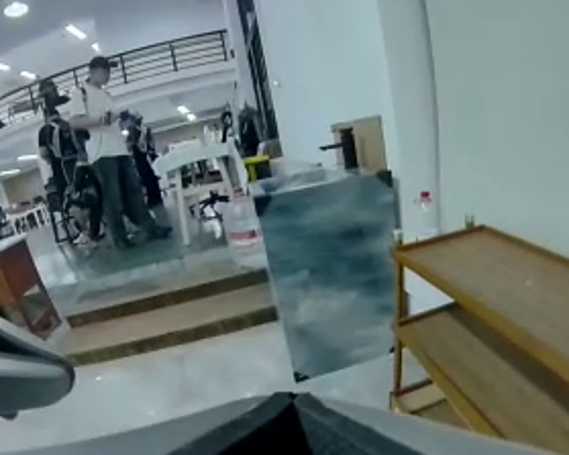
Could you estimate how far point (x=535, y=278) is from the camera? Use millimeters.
Roughly 502 mm.
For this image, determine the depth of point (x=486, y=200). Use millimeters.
It's 910 mm away.
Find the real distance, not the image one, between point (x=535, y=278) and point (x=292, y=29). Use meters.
Straight line: 2.151 m.
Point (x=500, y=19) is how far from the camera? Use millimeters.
Roughly 665 mm.
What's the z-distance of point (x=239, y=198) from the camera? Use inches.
I'd say 81.8 in.
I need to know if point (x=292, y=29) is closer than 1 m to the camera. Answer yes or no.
no
